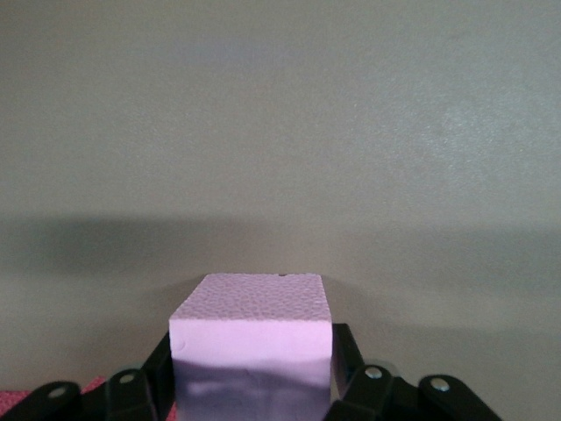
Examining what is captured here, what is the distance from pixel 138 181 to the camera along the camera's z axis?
0.589 feet

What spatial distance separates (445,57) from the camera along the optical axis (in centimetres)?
16.9

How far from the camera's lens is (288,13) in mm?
170

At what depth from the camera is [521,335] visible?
0.583ft

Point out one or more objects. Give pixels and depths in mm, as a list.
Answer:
- pale purple block (252, 342): 119 mm

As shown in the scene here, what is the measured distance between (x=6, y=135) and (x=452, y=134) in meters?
0.236

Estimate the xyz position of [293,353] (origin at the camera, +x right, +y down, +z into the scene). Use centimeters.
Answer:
(0.4, 5.0, 11.9)

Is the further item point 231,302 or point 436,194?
point 436,194

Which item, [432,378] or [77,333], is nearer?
[432,378]

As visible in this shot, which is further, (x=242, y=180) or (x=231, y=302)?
(x=242, y=180)

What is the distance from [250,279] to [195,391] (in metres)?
0.058

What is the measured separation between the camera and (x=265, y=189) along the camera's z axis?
0.177 meters

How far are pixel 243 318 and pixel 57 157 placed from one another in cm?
14.1

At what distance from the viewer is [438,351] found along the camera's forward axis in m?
0.180

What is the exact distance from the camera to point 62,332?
18.9cm

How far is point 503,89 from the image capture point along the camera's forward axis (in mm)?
169

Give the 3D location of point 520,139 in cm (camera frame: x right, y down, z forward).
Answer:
(12.1, -3.7, 17.0)

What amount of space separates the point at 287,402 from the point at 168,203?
112 mm
